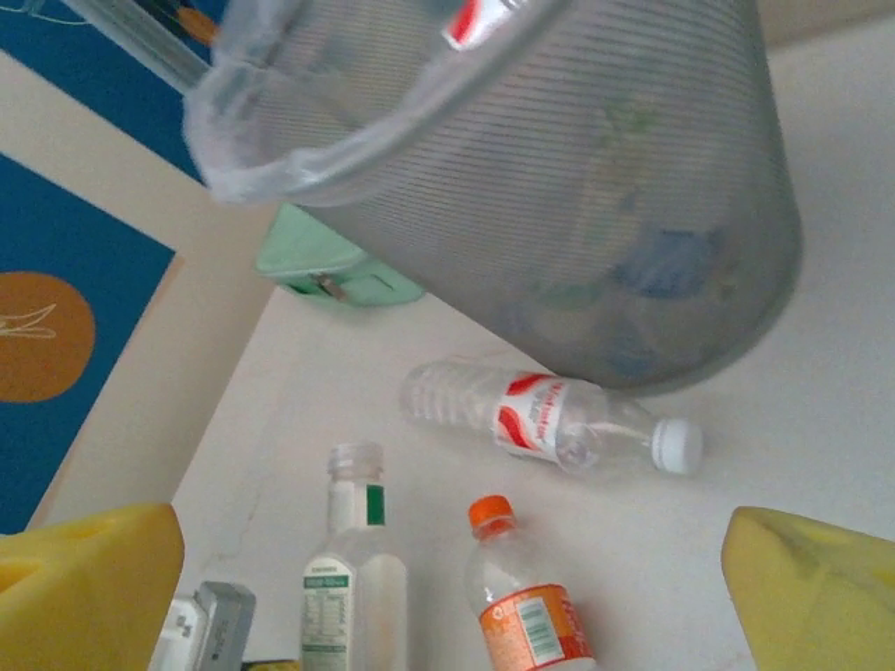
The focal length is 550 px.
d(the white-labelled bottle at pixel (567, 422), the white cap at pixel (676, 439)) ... 0.064 m.
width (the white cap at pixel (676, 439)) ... 0.029 m.
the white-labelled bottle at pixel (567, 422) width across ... 0.053 m.
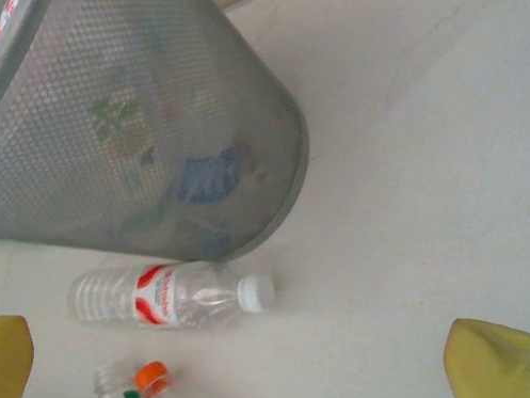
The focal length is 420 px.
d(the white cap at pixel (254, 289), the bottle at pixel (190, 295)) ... 0.059 m.
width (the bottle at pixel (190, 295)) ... 0.053 m.
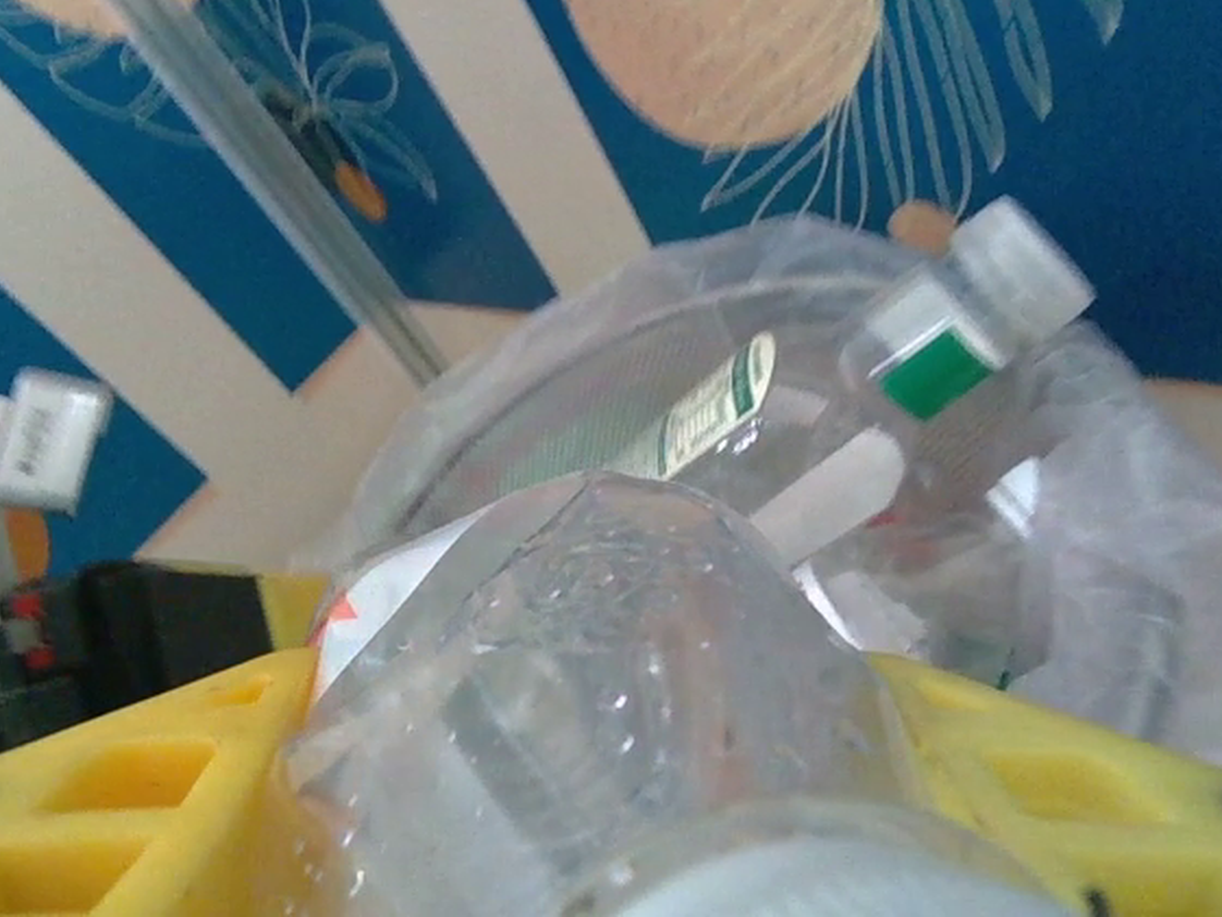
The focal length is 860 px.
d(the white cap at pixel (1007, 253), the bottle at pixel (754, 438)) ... 0.088 m.
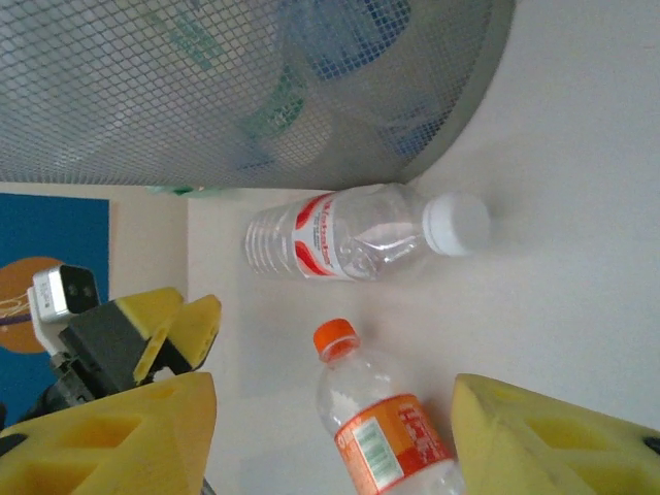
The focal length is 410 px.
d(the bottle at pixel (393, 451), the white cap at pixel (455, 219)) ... 0.125 m.
